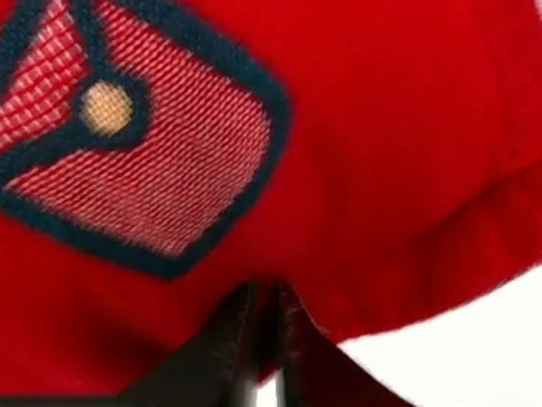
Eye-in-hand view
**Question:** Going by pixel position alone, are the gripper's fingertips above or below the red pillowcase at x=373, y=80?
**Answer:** Below

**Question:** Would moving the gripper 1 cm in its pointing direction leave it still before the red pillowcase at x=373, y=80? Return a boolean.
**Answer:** True

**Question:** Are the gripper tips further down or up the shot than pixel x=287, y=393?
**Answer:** Up

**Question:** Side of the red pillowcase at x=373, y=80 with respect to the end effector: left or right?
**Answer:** Right

